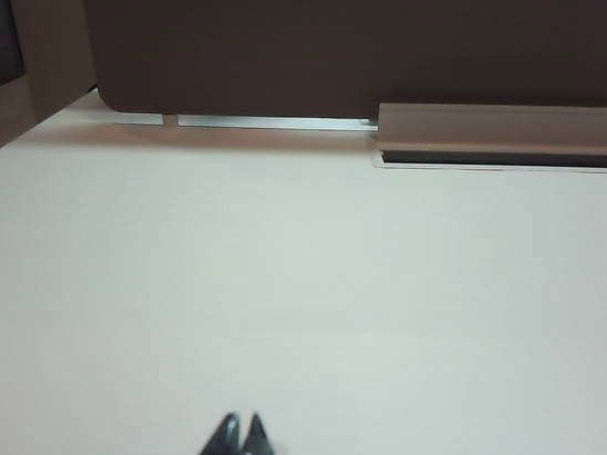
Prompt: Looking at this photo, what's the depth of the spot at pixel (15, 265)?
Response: 0.427 meters or so.

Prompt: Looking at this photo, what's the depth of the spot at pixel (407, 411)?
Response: 0.299 meters or so.

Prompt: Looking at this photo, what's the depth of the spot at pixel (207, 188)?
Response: 0.577 meters or so.

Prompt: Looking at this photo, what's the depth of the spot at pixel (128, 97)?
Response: 0.754 meters or so.

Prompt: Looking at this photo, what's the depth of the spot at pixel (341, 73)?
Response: 0.722 meters or so.

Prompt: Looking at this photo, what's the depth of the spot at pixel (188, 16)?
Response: 0.689 meters or so.

